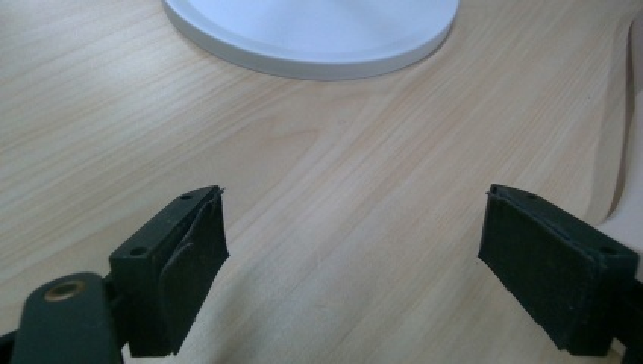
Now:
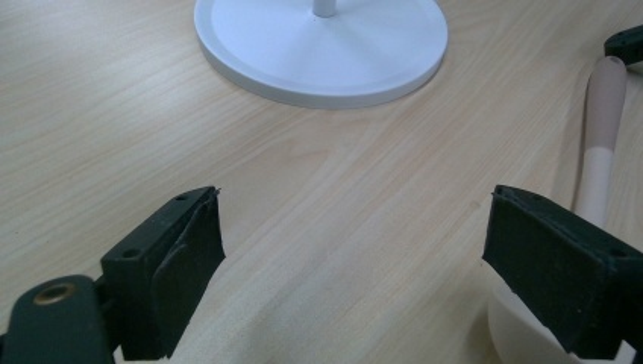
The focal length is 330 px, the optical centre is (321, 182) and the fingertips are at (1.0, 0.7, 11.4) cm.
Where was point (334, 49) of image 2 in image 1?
[325, 9]
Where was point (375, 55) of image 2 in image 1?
[374, 17]
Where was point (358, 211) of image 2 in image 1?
[357, 204]
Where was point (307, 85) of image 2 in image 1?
[293, 50]
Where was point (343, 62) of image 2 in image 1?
[336, 25]
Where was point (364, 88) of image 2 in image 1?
[362, 55]
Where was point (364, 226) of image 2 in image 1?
[365, 223]
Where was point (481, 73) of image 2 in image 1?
[498, 40]
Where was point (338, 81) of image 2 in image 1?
[331, 46]
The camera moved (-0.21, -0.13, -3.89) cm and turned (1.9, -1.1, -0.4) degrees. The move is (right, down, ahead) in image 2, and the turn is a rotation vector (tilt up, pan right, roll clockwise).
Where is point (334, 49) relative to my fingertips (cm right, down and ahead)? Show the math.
Same point in image 1: (325, 9)
Lens distortion: small
With the camera's turn undone = (325, 9) rotated by (-1.9, 1.1, 0.4) degrees = (332, 23)
Shift in y = 23 − 49 = -26 px
Pixels from centre = 23 − 182 = -159 px
Depth = (focal length × move down − pixels from centre × move ahead) / shift = (330 × (-0.13) − (-159) × (-3.89)) / (-26) = (-42.9 − 618.51) / (-26) = -661.41 / (-26) = 25.4 cm
Right of the camera = (x − centre x) × depth / focal length = (334 − 321) × 25.4 / 330 = 1.0 cm
Down from the camera = (y − centre y) × depth / focal length = (49 − 182) × 25.4 / 330 = -10.2 cm
Offset = (right, down, depth) − fingertips = (1.0, -10.2, 25.4) − (1.0, 0.7, 11.4) = (0.0, -10.9, 14.0) cm
Between the fingers? no
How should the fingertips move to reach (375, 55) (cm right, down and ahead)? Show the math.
Same point in image 1: (374, 17)
Lens distortion: small
With the camera's turn undone = (374, 17) rotated by (-1.9, 1.1, 0.4) degrees = (381, 30)
Shift in y = 30 − 55 = -25 px
Pixels from centre = 30 − 182 = -152 px
Depth = (focal length × move down − pixels from centre × move ahead) / shift = (330 × (-0.13) − (-152) × (-3.89)) / (-25) = (-42.9 − 591.28) / (-25) = -634.18 / (-25) = 25.4 cm
Right of the camera = (x − centre x) × depth / focal length = (375 − 321) × 25.4 / 330 = 4.2 cm
Down from the camera = (y − centre y) × depth / focal length = (55 − 182) × 25.4 / 330 = -9.8 cm
Offset = (right, down, depth) − fingertips = (4.2, -9.8, 25.4) − (1.0, 0.7, 11.4) = (3.2, -10.5, 14.0) cm
Between the fingers? no
